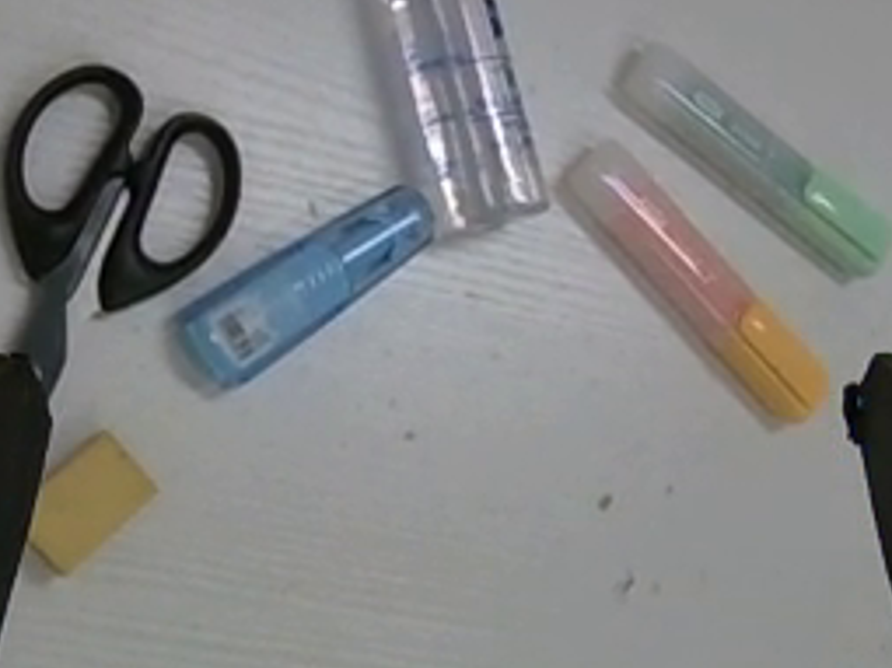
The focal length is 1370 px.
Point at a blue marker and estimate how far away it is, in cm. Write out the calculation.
Location: (309, 281)
Opposite edges: (193, 360), (429, 203)
Size in the image = √((429 - 193)² + (360 - 203)²) = 283 px
Physical size ≈ 8.5 cm
Depth = focal length · physical size / size in the image = 1370 · 8.5 / 283 = 41.1 cm
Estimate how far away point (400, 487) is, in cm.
40.2
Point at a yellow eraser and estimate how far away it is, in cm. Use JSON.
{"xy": [99, 484], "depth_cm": 35.4}
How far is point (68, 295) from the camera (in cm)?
36.5
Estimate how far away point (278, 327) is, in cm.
38.1
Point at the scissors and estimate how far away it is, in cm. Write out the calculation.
Location: (54, 239)
Opposite edges: (16, 119), (163, 292)
Size in the image = √((163 - 16)² + (292 - 119)²) = 227 px
Physical size ≈ 6.1 cm
Depth = focal length · physical size / size in the image = 1370 · 6.1 / 227 = 36.8 cm
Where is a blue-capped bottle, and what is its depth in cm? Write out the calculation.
Location: (442, 47)
Opposite edges: (379, 42), (497, 11)
Size in the image = √((497 - 379)² + (42 - 11)²) = 122 px
Physical size ≈ 3.8 cm
Depth = focal length · physical size / size in the image = 1370 · 3.8 / 122 = 42.7 cm
